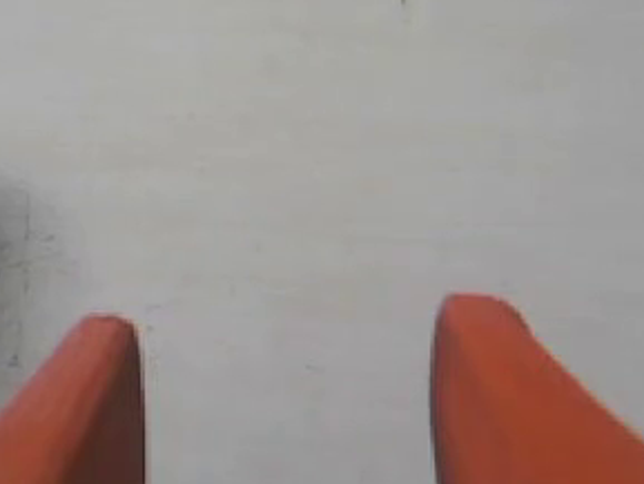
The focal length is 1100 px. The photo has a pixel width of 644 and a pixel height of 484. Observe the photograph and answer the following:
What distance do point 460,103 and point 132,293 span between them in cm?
19.0

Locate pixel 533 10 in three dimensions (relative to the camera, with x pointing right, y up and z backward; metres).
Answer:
(0.115, 0.125, -0.589)

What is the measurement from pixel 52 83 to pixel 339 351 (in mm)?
229

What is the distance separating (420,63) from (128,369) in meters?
0.483

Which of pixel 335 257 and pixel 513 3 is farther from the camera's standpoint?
pixel 513 3

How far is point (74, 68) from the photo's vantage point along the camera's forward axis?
1.965ft

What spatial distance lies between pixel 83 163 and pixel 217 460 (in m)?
0.176

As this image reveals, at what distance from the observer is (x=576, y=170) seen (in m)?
0.532

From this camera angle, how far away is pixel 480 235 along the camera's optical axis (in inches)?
20.43

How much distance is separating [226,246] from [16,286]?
0.102 meters

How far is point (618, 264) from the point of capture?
50.5 cm

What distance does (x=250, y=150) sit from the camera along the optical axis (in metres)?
0.556

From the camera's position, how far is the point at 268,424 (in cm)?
48.1

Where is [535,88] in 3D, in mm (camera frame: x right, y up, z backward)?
(109, 79, -561)

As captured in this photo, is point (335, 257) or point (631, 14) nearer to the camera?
point (335, 257)

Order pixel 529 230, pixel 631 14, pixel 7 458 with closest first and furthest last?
pixel 7 458
pixel 529 230
pixel 631 14

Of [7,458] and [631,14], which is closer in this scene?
[7,458]

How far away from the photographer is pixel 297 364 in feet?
1.617

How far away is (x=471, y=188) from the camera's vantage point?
532 millimetres

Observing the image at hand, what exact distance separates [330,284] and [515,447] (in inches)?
16.59

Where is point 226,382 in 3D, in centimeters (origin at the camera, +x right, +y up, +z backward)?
(-4.2, -6.1, -49.2)

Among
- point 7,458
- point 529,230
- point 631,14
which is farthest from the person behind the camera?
point 631,14

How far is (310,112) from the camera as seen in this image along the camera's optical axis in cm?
56.5
